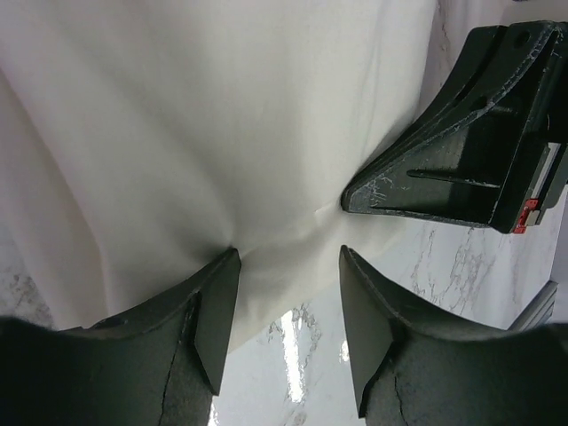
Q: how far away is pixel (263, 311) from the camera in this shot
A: Estimated at 0.190m.
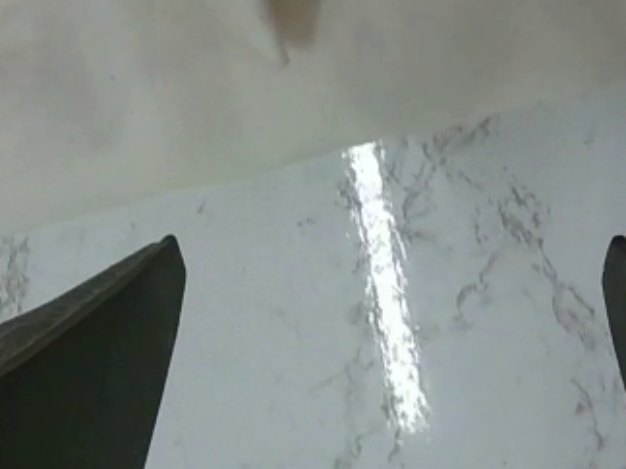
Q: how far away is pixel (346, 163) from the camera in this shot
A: Estimated at 0.237m.
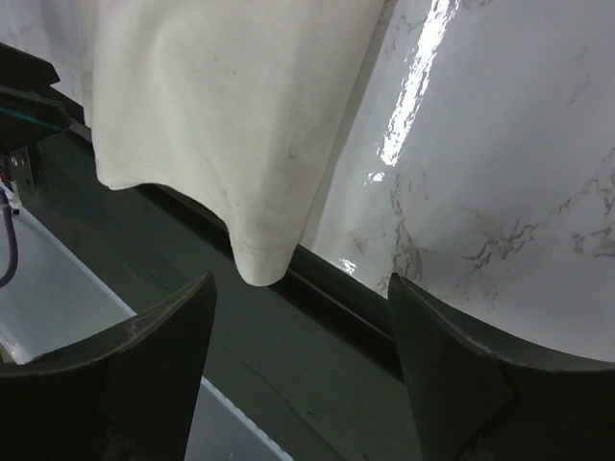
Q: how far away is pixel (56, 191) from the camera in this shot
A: Estimated at 0.318m.
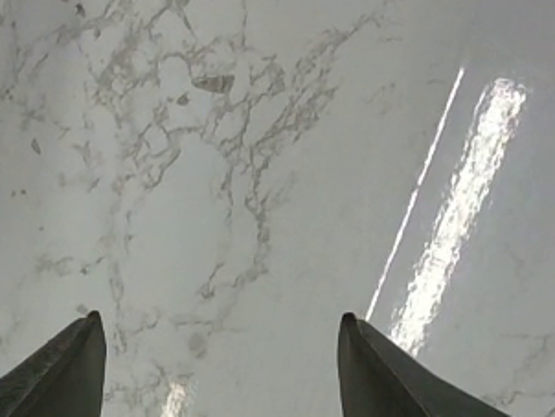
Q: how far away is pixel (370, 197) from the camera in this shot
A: Estimated at 0.305m.
